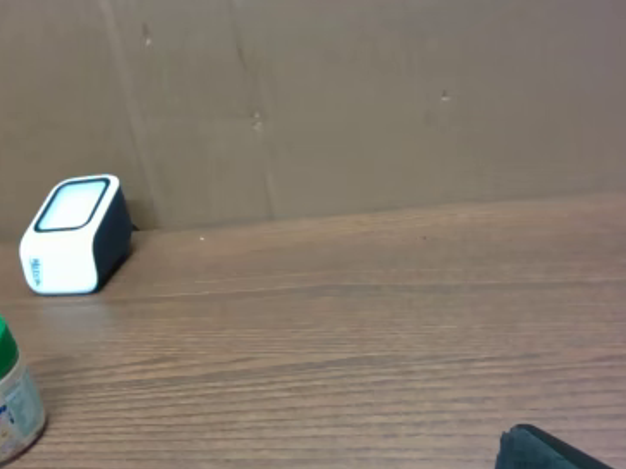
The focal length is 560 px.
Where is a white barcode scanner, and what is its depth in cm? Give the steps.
Location: (73, 250)
Endpoints: (21, 244), (132, 228)
Span in the image = sqrt((132 - 21)^2 + (244 - 228)^2) = 112 px
Physical span ≈ 12.0 cm
Distance = focal length * physical span / span in the image = 560 * 12.0 / 112 = 60.0 cm
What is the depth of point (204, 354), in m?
0.440
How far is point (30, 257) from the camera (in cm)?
57.7
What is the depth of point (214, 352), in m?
0.440
